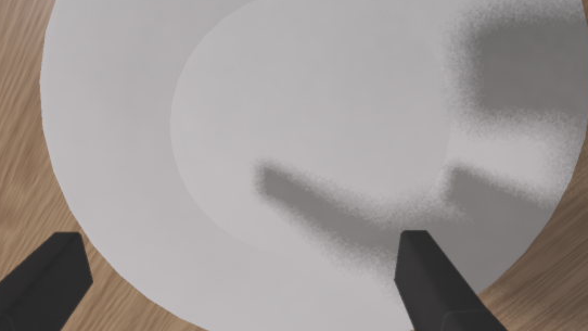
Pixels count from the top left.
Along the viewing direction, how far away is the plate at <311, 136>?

18.2 cm

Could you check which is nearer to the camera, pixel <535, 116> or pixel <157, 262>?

pixel <535, 116>

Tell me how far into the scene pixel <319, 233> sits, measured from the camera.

20.3 cm

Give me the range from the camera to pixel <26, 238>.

20.8 cm

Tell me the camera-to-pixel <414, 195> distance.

19.4 cm

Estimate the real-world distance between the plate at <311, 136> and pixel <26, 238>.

16.9 cm

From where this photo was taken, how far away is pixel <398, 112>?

17.8 cm

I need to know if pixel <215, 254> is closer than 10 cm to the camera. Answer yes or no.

no

